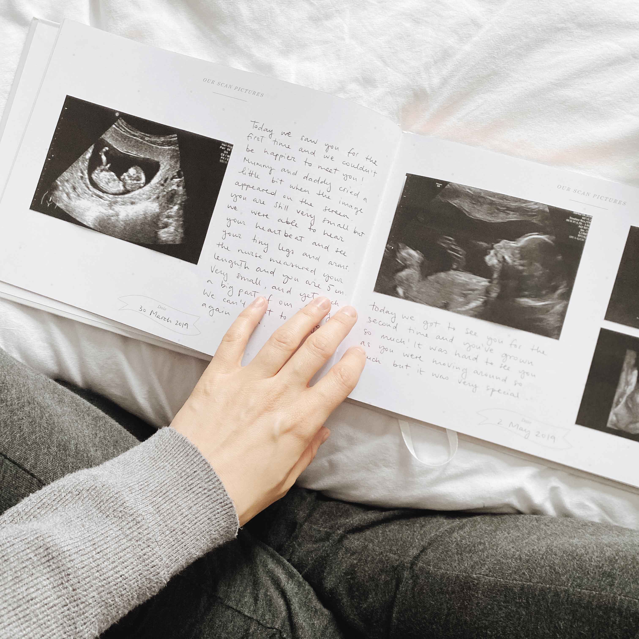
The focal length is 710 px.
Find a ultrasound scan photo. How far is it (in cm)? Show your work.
Pixel: (484, 254)
Endpoints: (390, 233), (576, 275)
Apparent size = √((576 - 390)² + (275 - 233)²) = 191 px
Real size ≈ 11.0 cm
Distance from the camera = focal length × real size / apparent size = 710 × 11.0 / 191 = 40.9 cm
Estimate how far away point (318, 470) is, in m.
0.43
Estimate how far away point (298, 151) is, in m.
0.41
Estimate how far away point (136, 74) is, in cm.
42.5
